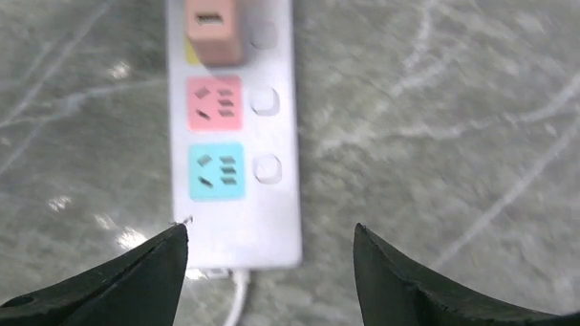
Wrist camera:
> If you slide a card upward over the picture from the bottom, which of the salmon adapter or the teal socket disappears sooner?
the teal socket
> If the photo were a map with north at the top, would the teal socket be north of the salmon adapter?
no
